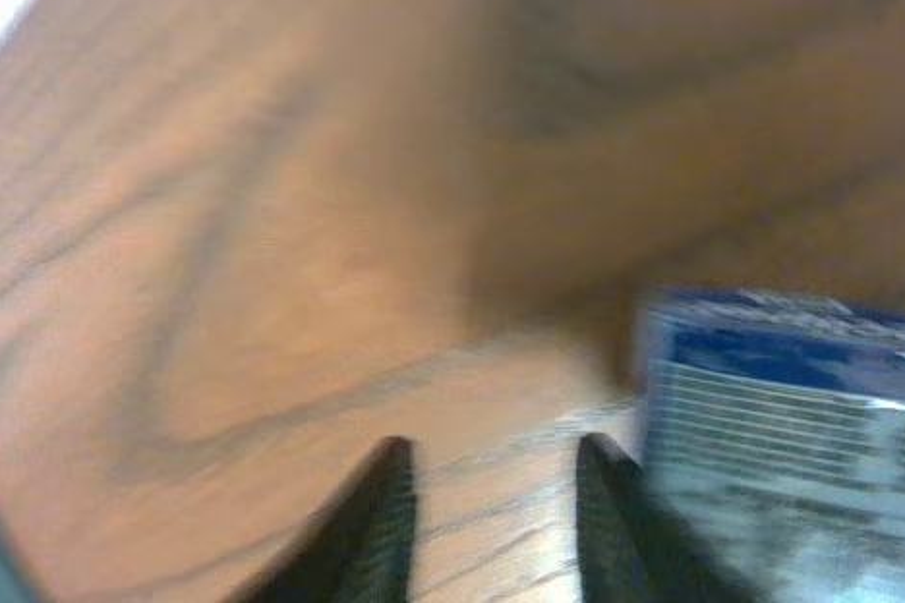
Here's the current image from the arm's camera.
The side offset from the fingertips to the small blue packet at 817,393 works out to 4.0 cm to the right.
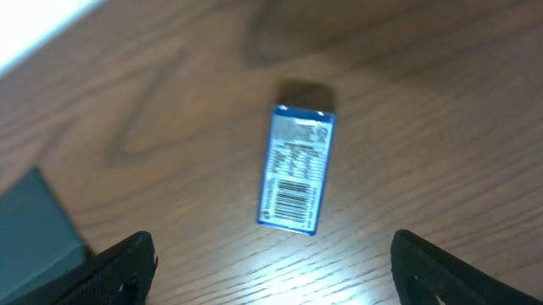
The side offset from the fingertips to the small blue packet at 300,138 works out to 1.8 cm to the right.
